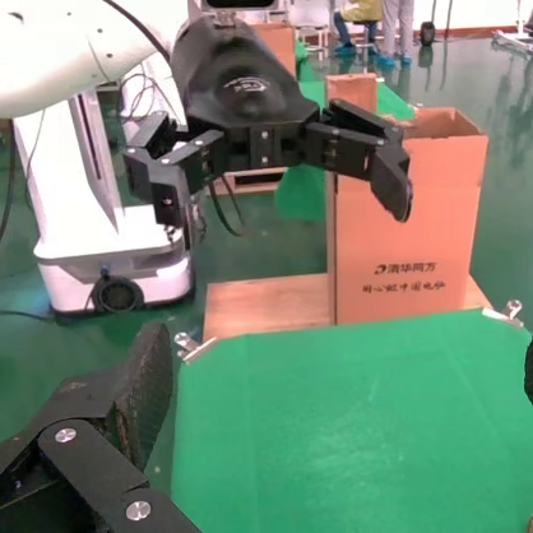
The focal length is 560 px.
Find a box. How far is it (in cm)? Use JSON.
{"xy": [398, 262], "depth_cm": 174.0}
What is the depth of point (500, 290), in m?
2.34
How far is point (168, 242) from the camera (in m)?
2.40
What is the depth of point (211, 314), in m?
2.39
